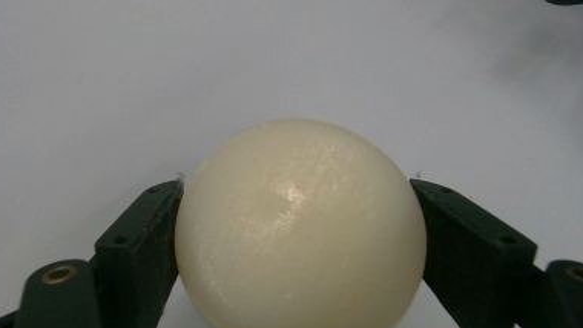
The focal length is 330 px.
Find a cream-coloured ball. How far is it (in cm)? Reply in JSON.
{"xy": [301, 233], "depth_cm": 7.2}
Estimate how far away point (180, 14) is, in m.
0.217
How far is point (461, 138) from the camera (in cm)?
18.1
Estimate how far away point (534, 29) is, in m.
0.219
